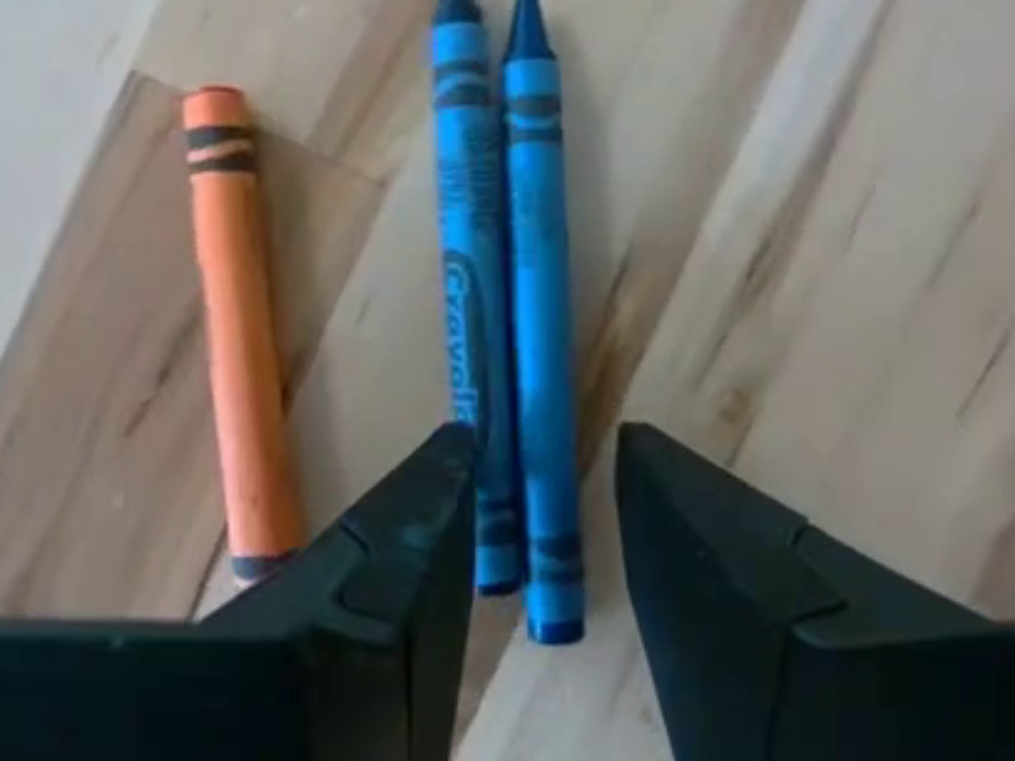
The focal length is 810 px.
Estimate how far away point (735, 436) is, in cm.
11.7
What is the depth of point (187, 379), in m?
0.12
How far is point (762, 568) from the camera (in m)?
0.07
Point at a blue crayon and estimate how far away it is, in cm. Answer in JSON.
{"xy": [533, 344], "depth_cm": 11.2}
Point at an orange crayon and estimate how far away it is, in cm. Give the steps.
Location: (242, 319)
Edge pixels: (206, 337), (278, 329)
Apparent size = sqrt((278 - 206)^2 + (337 - 329)^2) = 72 px
Real size ≈ 1.0 cm
Distance = focal length * real size / apparent size = 810 * 1.0 / 72 = 11.2 cm
